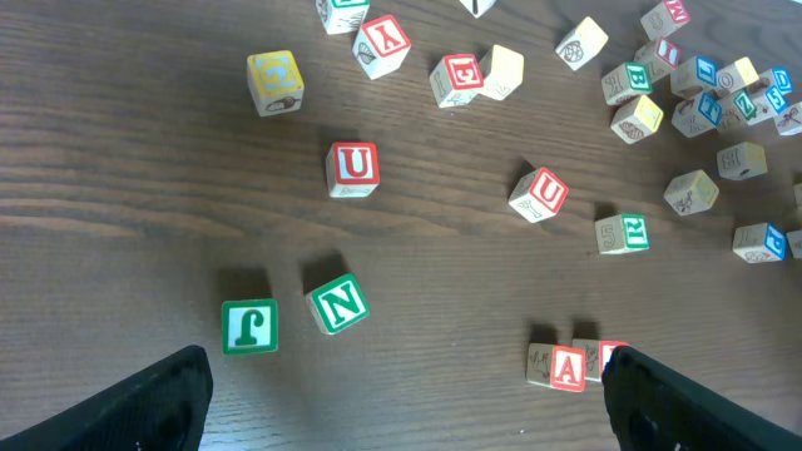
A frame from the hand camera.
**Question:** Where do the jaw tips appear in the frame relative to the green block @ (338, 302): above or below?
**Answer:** below

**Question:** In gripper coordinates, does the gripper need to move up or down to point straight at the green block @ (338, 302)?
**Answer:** down

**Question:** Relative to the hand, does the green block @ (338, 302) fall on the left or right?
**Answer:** left

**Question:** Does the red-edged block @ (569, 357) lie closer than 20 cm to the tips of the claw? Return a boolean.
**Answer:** false

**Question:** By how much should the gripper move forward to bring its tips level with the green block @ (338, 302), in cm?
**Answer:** about 13.5 cm

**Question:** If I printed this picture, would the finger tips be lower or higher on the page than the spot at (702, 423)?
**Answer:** higher

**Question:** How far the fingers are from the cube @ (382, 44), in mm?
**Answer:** about 270 mm

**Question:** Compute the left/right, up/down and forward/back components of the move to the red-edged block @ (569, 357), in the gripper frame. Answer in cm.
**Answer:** right by 12.3 cm, down by 14.7 cm and forward by 15.7 cm

